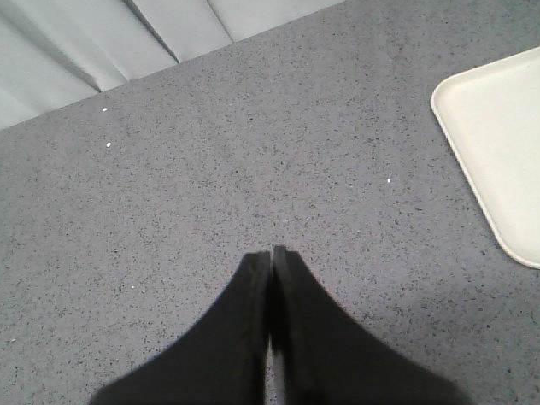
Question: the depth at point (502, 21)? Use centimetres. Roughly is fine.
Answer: approx. 47cm

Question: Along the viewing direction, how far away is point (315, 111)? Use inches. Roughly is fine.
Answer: approx. 20in

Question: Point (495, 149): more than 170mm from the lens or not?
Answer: yes

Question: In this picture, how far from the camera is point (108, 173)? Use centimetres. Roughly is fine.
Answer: approx. 57cm

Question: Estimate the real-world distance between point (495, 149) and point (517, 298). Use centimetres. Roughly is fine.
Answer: approx. 14cm

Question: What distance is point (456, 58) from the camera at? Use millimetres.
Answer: approx. 468mm

